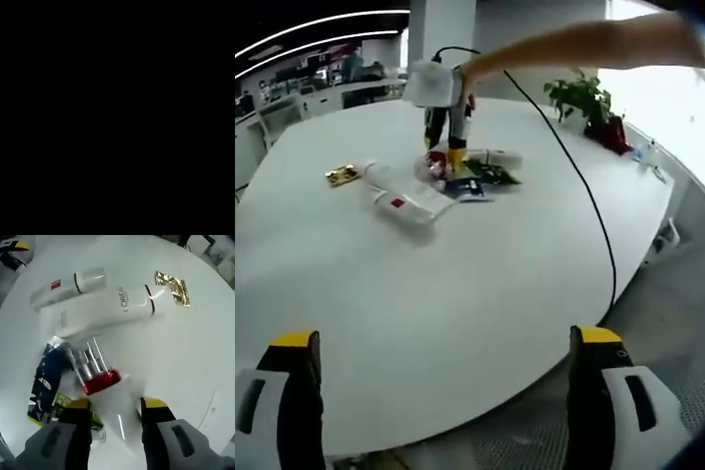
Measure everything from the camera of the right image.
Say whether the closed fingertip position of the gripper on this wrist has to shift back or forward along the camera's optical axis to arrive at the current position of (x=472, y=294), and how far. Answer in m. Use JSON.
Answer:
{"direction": "forward", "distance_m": 0.091}

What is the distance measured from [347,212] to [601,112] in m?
1.059

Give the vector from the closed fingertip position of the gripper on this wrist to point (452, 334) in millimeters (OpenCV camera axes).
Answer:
(3, 44, 58)

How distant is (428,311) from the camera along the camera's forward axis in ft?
0.634

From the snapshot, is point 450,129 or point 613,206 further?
point 613,206

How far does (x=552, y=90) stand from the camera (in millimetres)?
816

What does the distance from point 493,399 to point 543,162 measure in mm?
502

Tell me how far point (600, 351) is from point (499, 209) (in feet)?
0.869

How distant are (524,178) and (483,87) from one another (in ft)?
11.141

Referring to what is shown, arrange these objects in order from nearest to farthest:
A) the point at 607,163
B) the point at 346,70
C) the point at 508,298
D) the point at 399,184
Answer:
1. the point at 508,298
2. the point at 399,184
3. the point at 607,163
4. the point at 346,70

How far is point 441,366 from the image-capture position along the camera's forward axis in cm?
15.8

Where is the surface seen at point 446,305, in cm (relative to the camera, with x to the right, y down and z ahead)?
(-2.2, 7.1, 20.2)

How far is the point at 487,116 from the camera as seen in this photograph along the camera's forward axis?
0.732m

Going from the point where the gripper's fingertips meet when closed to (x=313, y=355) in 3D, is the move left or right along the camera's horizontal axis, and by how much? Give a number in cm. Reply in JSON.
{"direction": "left", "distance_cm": 5.3}

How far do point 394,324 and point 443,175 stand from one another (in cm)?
26.0

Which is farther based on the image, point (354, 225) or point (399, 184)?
point (399, 184)

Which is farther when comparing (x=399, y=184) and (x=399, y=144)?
(x=399, y=144)

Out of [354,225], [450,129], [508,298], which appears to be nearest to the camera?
[508,298]

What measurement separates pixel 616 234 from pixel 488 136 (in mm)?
422

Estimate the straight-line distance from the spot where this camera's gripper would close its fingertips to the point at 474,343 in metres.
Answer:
0.079

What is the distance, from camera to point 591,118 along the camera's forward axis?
77.8cm

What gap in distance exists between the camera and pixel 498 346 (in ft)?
0.585

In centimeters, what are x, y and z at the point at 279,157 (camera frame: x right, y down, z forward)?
(-56.0, -23.9, 38.9)

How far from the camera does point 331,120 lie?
614mm

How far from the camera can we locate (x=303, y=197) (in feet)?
0.921

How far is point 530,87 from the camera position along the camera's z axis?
7.450 feet

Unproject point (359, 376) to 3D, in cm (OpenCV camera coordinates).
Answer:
(-9.4, 12.8, 13.4)
